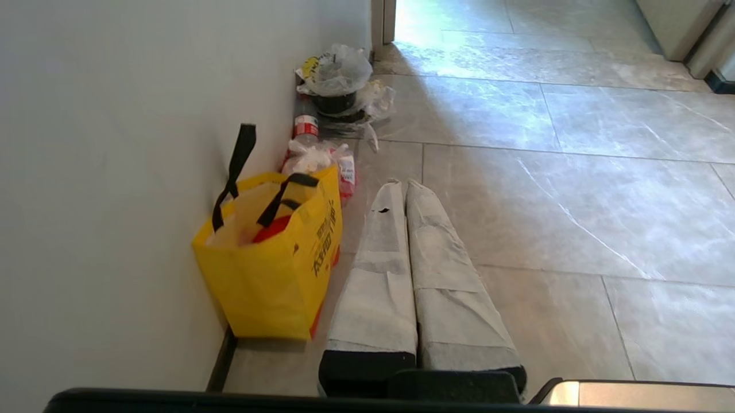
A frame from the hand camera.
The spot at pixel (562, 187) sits 1001 millimetres from the camera.
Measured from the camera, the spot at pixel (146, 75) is 441 millimetres away.
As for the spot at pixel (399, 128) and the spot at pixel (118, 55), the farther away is the spot at pixel (399, 128).
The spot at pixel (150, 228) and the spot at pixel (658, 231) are 1087 millimetres apart.
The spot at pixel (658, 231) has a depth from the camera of 907 millimetres.
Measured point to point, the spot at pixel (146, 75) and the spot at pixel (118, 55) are 47 millimetres apart.
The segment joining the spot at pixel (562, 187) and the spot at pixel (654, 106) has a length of 569 millimetres.
